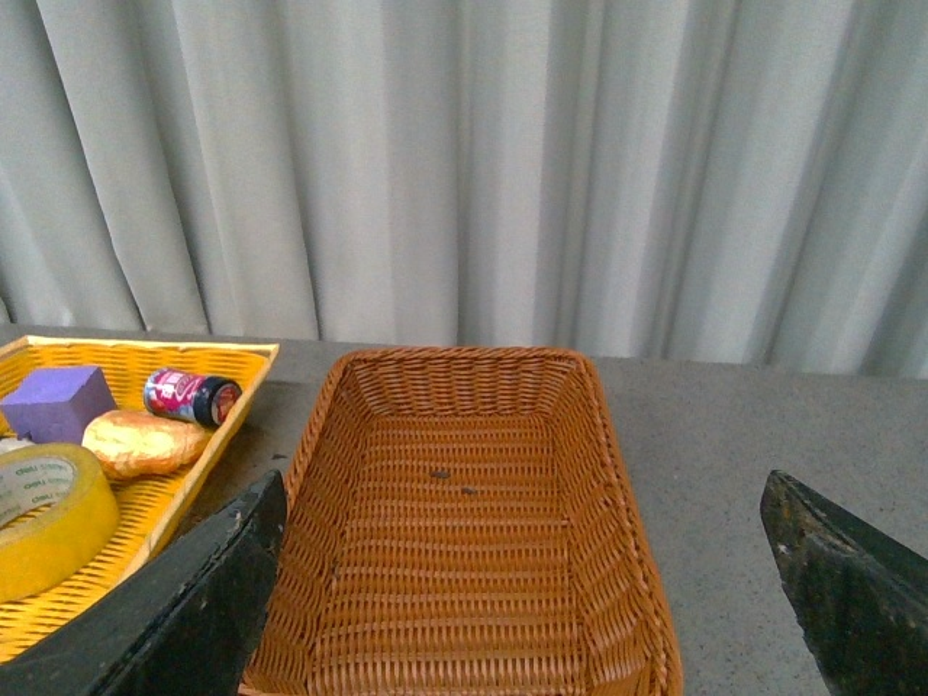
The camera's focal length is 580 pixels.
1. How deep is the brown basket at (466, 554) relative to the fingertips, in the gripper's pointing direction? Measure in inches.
Depth-wise, along the approach, the brown basket at (466, 554) lies in front of the fingers by 8.3 in.
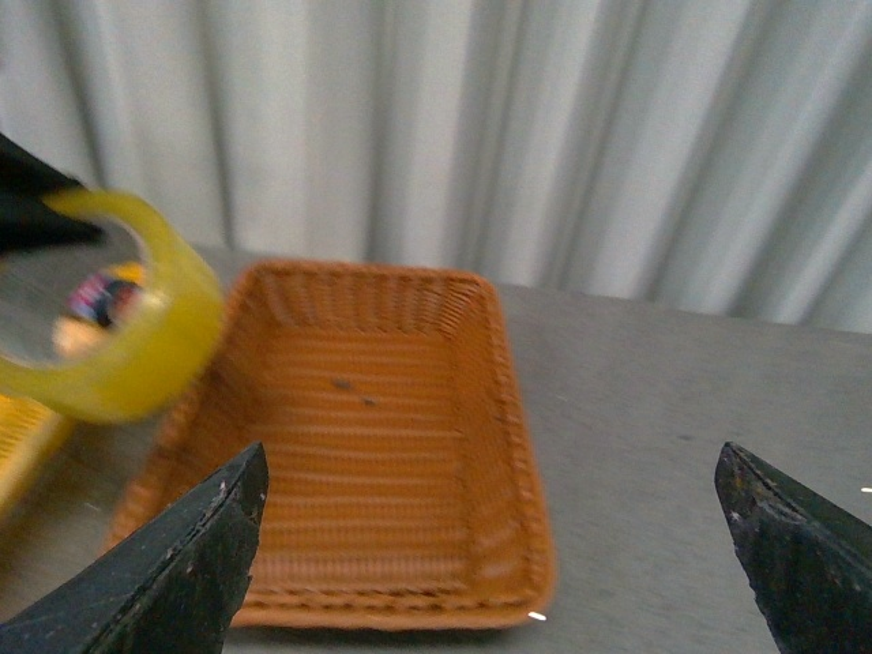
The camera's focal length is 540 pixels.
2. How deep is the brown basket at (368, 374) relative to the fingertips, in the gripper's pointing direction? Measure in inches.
Depth-wise, along the approach, the brown basket at (368, 374) lies in front of the fingers by 13.2 in.
